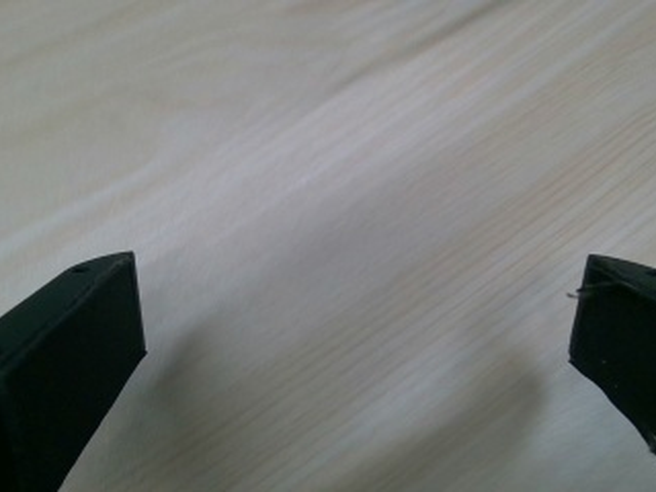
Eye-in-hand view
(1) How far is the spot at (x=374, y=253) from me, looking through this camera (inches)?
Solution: I'd say 4.6 inches.
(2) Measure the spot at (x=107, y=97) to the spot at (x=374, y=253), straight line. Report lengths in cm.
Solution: That's roughly 9.5 centimetres.
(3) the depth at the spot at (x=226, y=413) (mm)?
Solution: Roughly 101 millimetres.
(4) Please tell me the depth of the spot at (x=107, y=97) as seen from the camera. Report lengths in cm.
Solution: Somewhere near 13.5 centimetres.
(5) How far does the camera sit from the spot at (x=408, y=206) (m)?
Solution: That's 0.122 metres.
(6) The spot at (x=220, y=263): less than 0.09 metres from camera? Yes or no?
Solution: No.
